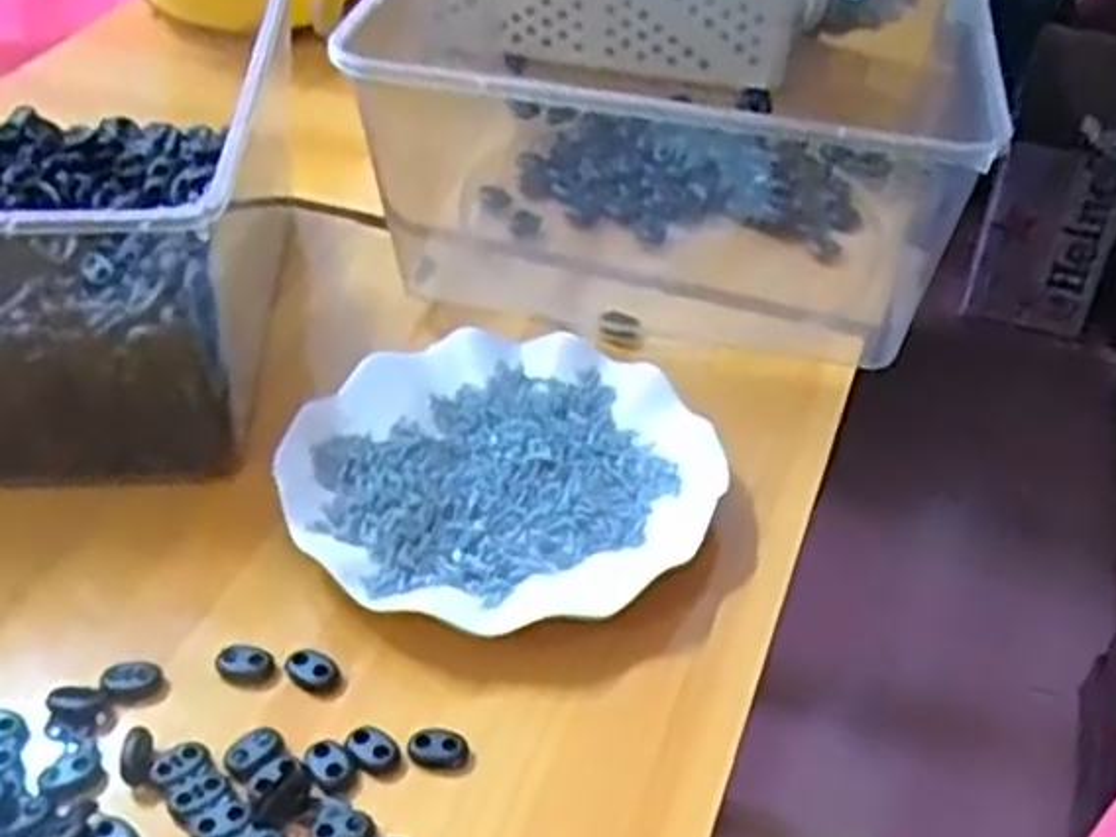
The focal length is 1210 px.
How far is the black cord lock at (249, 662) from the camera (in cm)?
46.5
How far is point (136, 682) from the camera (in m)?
0.451
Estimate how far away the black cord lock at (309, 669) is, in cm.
46.5
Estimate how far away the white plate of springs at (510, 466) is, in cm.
53.1
